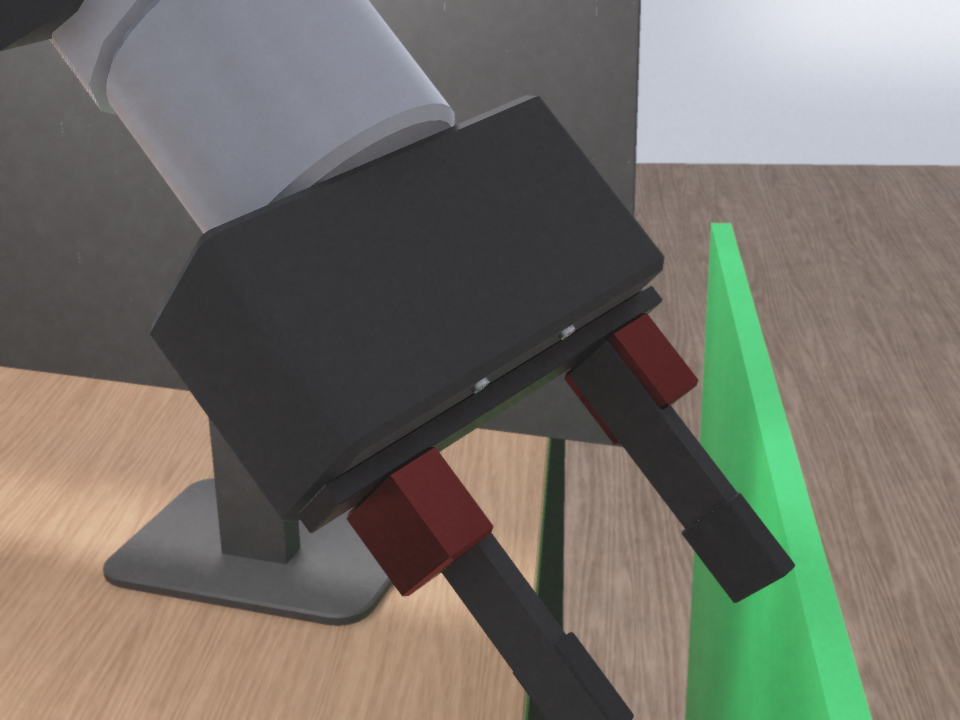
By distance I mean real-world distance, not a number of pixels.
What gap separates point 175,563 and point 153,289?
209mm

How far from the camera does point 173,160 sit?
35.6cm

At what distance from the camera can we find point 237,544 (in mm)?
1058

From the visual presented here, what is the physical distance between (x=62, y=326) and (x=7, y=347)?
59 mm

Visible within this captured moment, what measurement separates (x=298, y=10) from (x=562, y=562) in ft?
4.165

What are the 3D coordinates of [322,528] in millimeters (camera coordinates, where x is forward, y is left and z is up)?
(1100, 125, -134)

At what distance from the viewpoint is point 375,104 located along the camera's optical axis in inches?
13.53

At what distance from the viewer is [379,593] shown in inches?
39.90

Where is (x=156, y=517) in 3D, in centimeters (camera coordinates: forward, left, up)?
(112.1, 26.2, -12.7)

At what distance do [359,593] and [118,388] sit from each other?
487 millimetres

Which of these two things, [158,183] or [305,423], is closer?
[305,423]

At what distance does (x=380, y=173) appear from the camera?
35.0cm

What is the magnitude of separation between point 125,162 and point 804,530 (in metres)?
0.536

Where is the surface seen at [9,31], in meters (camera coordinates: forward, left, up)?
(0.354, 0.120, 0.084)

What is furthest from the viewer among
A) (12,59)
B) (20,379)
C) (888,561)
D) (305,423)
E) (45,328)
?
(888,561)

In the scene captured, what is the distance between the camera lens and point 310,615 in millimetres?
990

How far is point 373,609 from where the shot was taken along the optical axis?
1.003 m

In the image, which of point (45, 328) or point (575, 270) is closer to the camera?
point (575, 270)

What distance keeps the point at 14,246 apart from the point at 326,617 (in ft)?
1.214

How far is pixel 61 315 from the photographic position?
1.063 metres

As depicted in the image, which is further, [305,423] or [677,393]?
[677,393]

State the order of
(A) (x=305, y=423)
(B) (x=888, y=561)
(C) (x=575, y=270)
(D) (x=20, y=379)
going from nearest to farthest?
(A) (x=305, y=423), (C) (x=575, y=270), (D) (x=20, y=379), (B) (x=888, y=561)

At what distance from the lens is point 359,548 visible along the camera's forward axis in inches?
42.15
